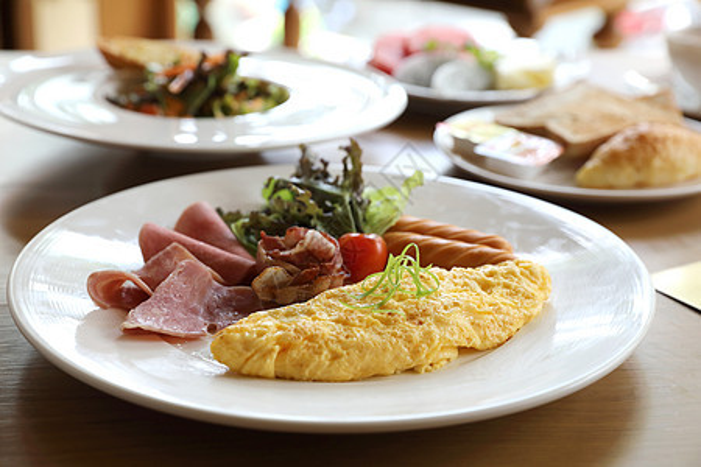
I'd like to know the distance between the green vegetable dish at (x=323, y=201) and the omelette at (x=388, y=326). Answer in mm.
193mm.
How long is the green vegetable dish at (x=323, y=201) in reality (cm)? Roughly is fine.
12cm.
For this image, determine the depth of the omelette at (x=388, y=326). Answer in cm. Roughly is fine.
58cm.
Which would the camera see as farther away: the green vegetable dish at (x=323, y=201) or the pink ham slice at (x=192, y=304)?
The green vegetable dish.
